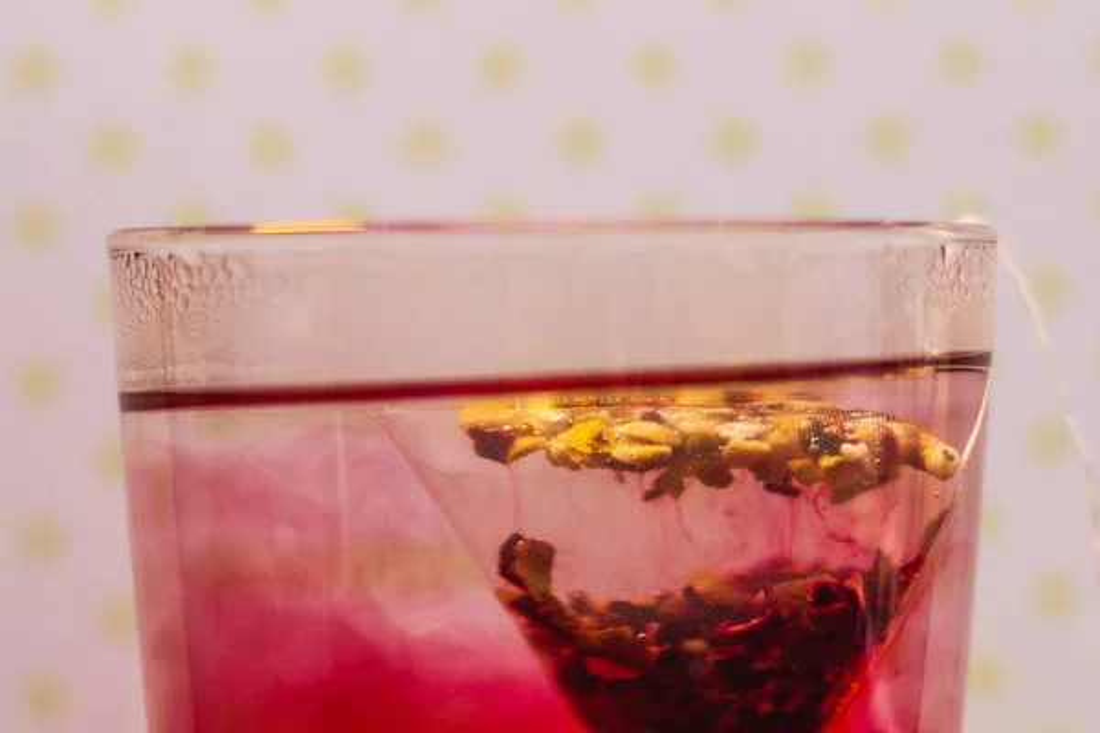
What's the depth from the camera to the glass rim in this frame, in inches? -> 6.0
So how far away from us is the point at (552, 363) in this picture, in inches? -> 6.0
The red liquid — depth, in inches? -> 6.2
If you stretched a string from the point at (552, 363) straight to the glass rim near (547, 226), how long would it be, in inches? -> 0.5
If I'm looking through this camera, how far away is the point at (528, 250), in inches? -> 6.0
